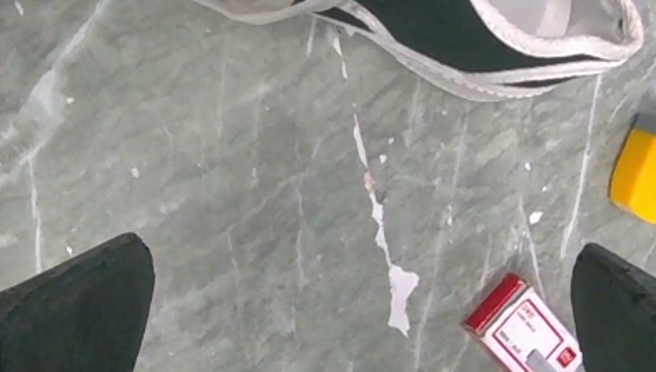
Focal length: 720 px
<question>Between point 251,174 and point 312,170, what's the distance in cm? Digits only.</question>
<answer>2.7</answer>
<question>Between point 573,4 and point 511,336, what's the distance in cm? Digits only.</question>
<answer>17.6</answer>
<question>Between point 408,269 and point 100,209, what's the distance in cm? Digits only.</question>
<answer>14.2</answer>
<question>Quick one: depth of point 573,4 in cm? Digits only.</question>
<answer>25.7</answer>
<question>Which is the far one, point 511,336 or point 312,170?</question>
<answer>point 511,336</answer>
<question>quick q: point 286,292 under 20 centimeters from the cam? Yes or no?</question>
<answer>no</answer>
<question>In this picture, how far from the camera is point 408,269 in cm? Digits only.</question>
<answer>34.4</answer>
